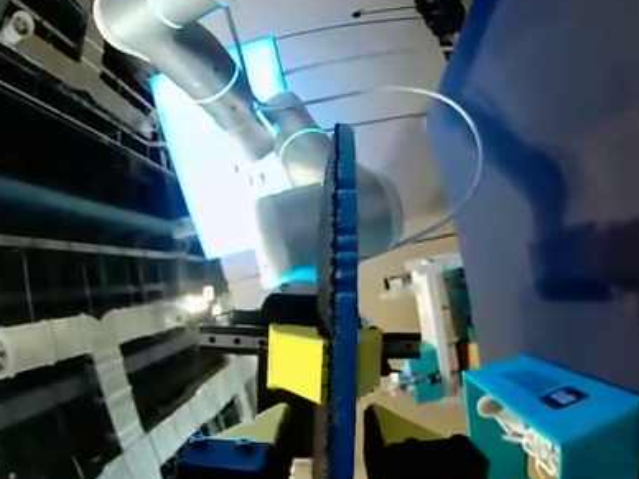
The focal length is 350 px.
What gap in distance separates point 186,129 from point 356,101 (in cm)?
111.3

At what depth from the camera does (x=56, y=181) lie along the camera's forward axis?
3.861 meters

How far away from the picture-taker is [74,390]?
3.430 metres

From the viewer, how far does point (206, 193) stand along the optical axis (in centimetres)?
169.3

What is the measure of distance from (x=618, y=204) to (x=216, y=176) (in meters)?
1.646

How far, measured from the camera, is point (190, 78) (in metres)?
0.456

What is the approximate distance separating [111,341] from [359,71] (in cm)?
469.0

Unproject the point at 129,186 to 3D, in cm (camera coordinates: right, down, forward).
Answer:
(-322.5, -95.8, 526.4)

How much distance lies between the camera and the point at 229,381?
6690 mm

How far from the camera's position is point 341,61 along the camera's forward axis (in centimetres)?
213.6

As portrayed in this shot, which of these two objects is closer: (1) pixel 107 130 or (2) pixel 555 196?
(2) pixel 555 196

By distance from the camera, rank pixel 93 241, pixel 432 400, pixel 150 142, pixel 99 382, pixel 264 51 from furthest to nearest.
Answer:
pixel 150 142 → pixel 93 241 → pixel 99 382 → pixel 432 400 → pixel 264 51

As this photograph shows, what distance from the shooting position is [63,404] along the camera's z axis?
10.471 ft

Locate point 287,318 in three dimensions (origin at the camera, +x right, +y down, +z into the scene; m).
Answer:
(-0.019, 0.046, 0.200)

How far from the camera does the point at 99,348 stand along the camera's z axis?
404.3cm

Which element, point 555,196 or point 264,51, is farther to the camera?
point 264,51

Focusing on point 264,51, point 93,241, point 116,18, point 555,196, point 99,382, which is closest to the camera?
point 116,18

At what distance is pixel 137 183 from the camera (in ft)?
17.820

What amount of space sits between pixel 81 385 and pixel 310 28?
480.9 centimetres

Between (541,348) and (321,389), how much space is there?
578 millimetres

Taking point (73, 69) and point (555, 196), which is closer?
point (555, 196)

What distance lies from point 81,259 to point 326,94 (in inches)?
161.37

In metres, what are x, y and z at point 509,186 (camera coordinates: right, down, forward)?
(0.340, -0.102, 0.557)
